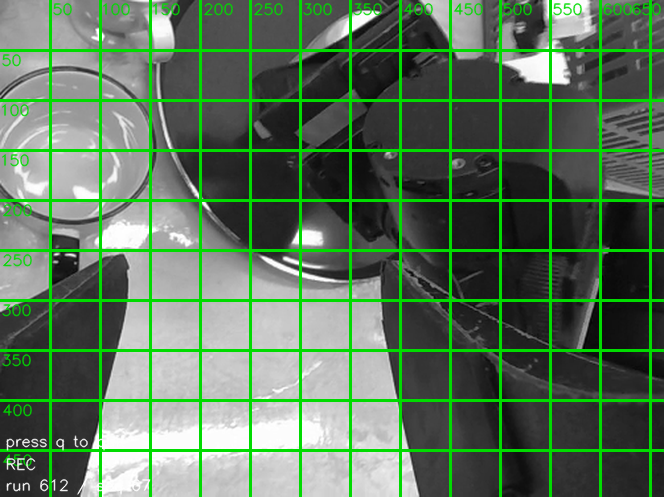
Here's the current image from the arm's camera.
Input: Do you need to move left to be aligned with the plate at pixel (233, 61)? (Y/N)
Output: Y
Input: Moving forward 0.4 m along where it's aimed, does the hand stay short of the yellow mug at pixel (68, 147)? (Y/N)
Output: N
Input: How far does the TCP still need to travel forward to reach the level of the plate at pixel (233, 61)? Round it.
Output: Still 0.28 m.
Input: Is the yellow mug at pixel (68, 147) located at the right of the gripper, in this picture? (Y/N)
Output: N
